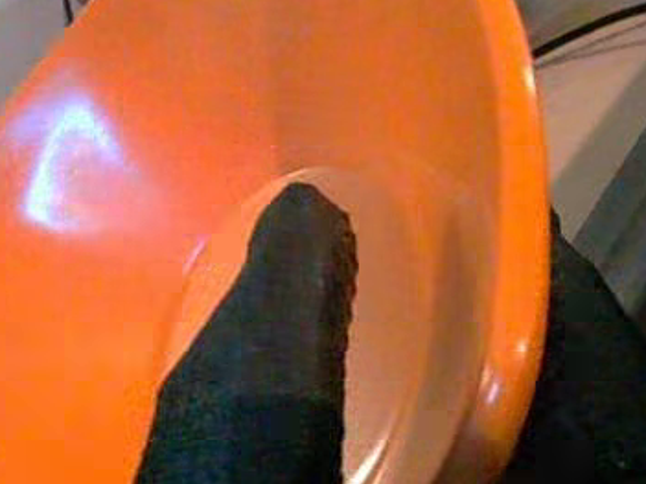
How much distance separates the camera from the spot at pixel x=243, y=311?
7.2 cm
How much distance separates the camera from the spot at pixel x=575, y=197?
30.4 cm
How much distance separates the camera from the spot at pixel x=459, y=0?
8.8 cm
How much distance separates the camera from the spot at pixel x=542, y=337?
6.6 cm
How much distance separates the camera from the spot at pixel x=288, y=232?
8.6 cm
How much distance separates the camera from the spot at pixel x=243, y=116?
19.6 cm
